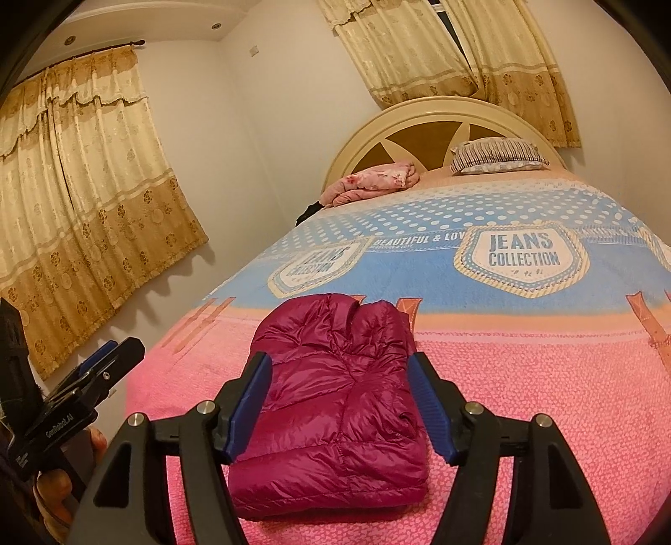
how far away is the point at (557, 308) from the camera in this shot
311 mm.

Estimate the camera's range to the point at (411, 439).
198 mm.

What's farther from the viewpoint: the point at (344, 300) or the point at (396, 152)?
The point at (396, 152).

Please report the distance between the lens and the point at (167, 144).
1321 mm.

